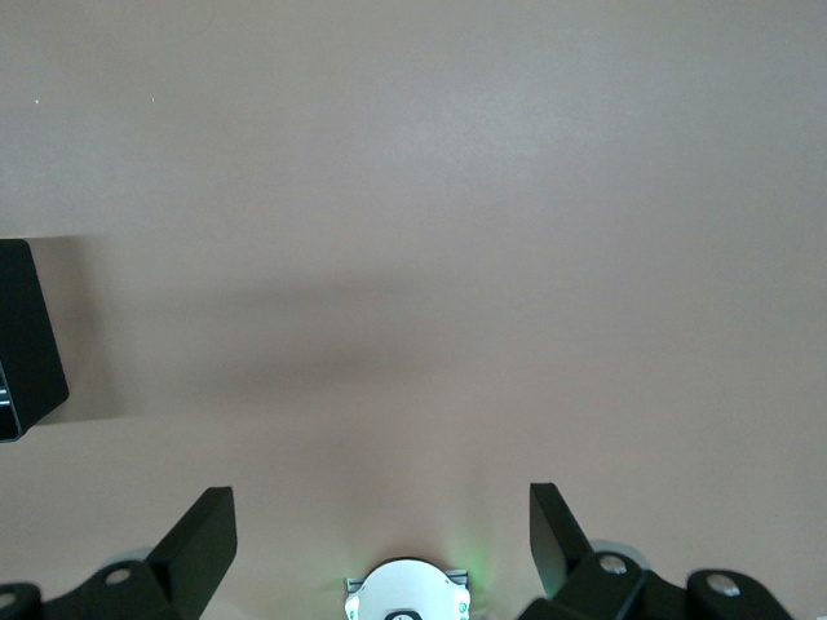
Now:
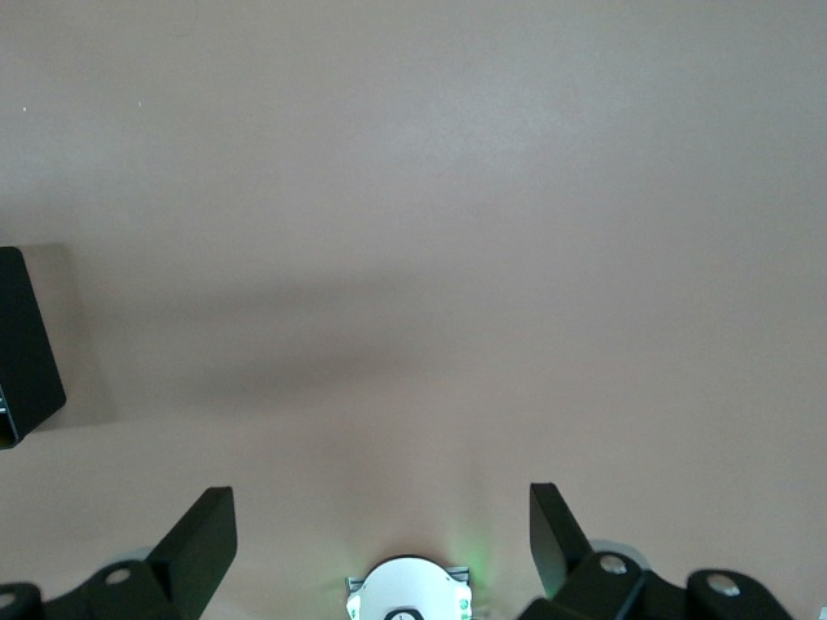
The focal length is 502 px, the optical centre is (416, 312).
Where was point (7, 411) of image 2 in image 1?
[11, 403]
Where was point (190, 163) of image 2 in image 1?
[201, 160]
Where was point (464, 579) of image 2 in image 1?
[463, 582]
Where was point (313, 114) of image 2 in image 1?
[326, 114]
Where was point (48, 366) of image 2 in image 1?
[52, 359]
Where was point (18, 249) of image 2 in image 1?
[26, 242]
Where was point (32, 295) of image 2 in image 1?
[39, 287]
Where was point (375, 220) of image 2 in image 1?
[384, 221]
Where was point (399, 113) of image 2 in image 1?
[412, 115]
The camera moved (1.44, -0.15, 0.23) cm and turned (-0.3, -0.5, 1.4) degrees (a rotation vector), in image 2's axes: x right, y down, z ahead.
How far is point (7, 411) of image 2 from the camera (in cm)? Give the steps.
Same point in image 1: (11, 403)
Lens distortion: small
Without the rotation = (11, 403) rotated by (0.3, 0.5, -1.4) degrees = (21, 409)
Disparity in x = 21 − 7 = 14 px
Pixels from centre = 21 − 416 = -395 px
Depth = (focal length × move right − pixels from centre × move ahead) / disparity = (502 × 1.44 − (-395) × 0.23) / 14 = (722.88 − (-90.85)) / 14 = 813.73 / 14 = 58.1 cm
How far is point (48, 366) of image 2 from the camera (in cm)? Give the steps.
Same point in image 1: (52, 359)
Lens distortion: small
Without the rotation = (52, 359) rotated by (0.3, 0.5, -1.4) degrees = (60, 365)
Disparity in x = 60 − 48 = 12 px
Pixels from centre = 60 − 416 = -356 px
Depth = (focal length × move right − pixels from centre × move ahead) / disparity = (502 × 1.44 − (-356) × 0.23) / 12 = (722.88 − (-81.88)) / 12 = 804.76 / 12 = 67.1 cm
